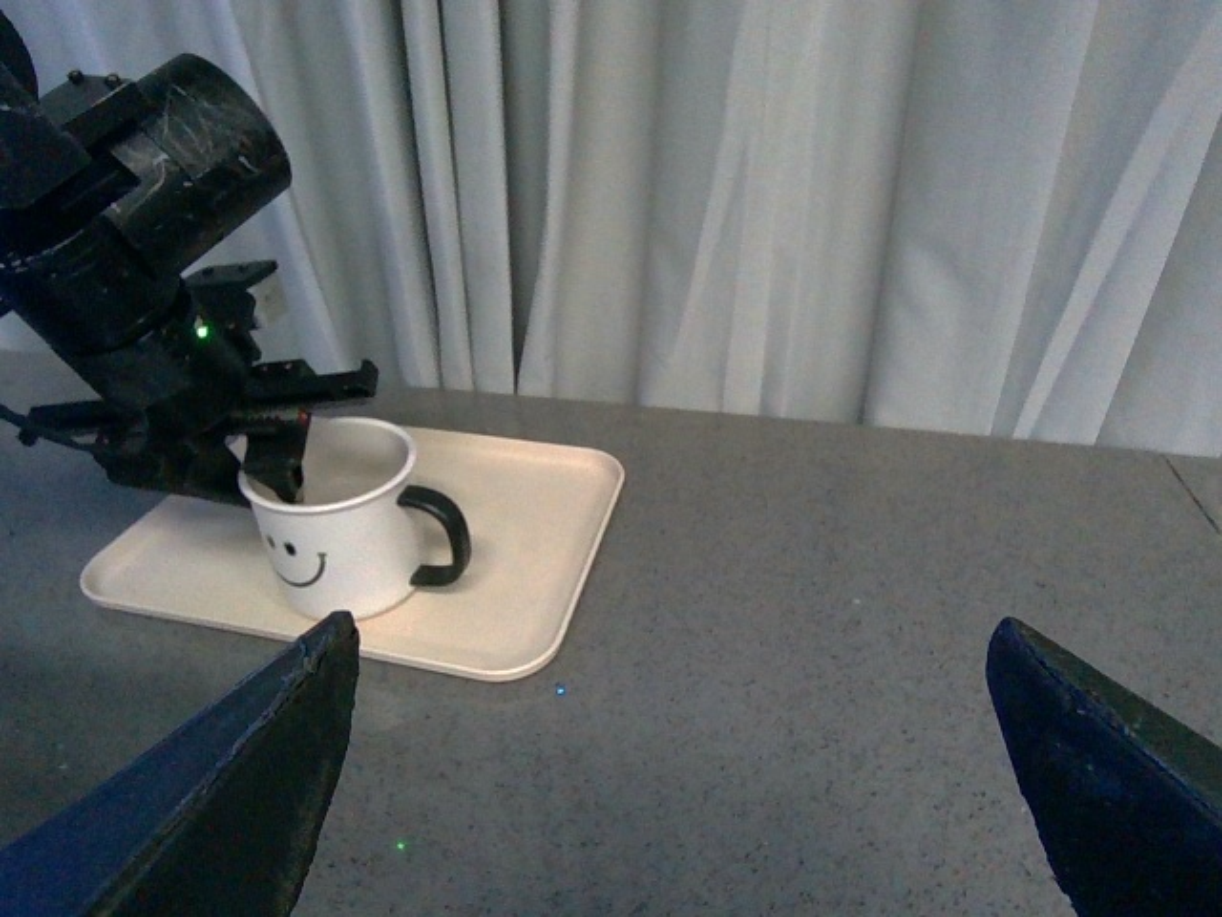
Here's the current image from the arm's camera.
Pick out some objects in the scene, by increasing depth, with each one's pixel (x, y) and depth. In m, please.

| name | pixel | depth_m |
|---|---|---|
| white curtain | [980, 216] | 0.506 |
| beige tray | [537, 514] | 0.537 |

